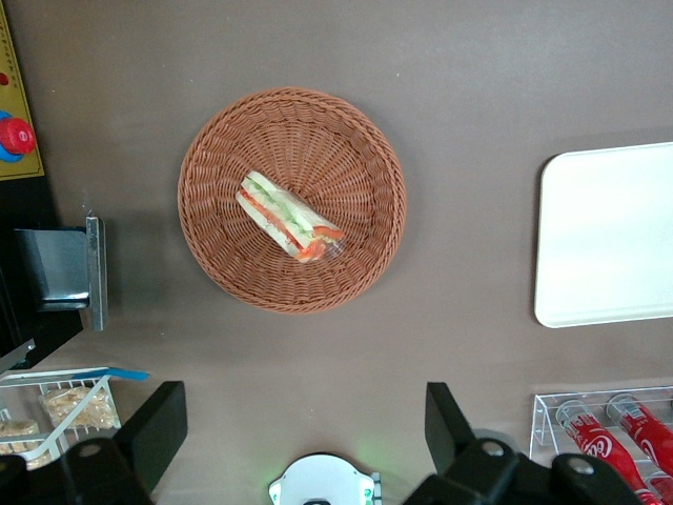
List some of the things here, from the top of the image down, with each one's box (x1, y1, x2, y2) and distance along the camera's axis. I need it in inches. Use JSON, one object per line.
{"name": "brown wicker basket", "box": [178, 87, 406, 314], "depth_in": 21.2}
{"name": "white rectangular tray", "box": [535, 142, 673, 328], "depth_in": 23.2}
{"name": "wrapped sandwich", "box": [236, 171, 344, 263], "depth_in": 18.3}
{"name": "white wire basket", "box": [0, 368, 121, 469], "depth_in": 26.0}
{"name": "packaged bread", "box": [40, 386, 119, 429], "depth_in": 25.8}
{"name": "red soda bottle", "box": [606, 393, 673, 476], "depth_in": 23.8}
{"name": "red soda bottle", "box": [556, 400, 661, 505], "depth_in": 26.3}

